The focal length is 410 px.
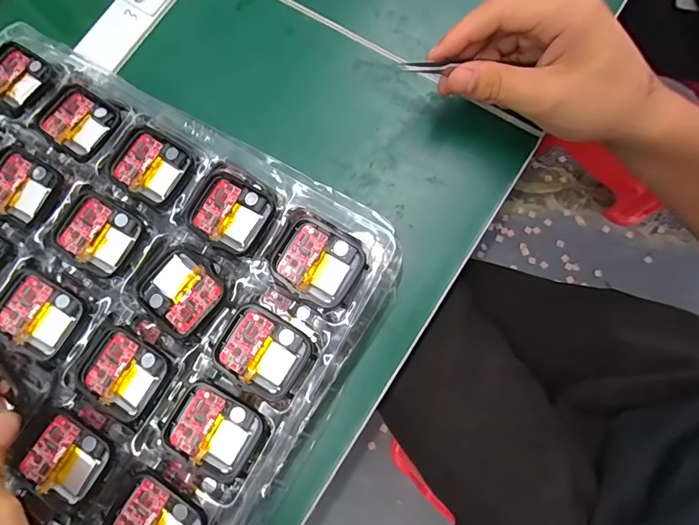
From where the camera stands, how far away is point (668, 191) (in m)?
0.323

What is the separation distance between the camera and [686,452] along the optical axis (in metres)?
0.322

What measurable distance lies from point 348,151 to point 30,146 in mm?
194

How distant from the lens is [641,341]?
389 millimetres

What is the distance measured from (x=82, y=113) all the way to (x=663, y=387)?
49.3cm

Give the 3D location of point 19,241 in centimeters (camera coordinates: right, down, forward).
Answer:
(-18.0, -1.1, 21.2)

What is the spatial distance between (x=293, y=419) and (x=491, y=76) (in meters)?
0.229

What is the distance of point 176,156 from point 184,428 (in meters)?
0.143

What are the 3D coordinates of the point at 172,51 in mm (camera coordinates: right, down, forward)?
(-140, -166, 314)

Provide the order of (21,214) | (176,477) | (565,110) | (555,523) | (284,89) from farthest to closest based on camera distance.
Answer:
1. (555,523)
2. (284,89)
3. (565,110)
4. (21,214)
5. (176,477)

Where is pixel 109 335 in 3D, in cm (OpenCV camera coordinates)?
(-12.7, 3.8, 20.8)

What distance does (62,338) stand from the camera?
20.6 cm

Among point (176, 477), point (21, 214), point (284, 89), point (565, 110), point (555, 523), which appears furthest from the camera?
point (555, 523)

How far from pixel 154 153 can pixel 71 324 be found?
0.337 ft

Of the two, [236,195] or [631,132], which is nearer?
[236,195]

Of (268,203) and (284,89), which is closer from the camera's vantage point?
(268,203)

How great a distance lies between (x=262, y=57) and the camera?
12.38 inches

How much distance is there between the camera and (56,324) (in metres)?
0.206

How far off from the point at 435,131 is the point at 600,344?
25.5cm

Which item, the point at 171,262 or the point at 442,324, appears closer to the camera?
the point at 171,262

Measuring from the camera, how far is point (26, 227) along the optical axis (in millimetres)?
214

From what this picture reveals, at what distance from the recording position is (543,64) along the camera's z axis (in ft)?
0.828

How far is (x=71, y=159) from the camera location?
0.222 m
